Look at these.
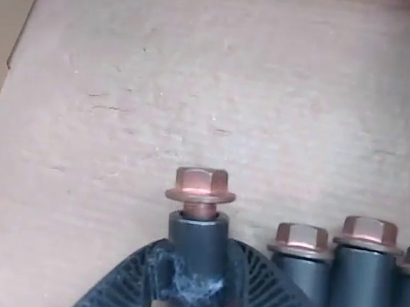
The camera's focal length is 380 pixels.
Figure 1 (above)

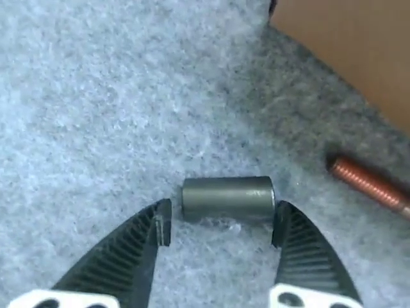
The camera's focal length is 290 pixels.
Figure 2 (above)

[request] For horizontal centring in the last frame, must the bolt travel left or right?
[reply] Left
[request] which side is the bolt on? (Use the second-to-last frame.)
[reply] Right
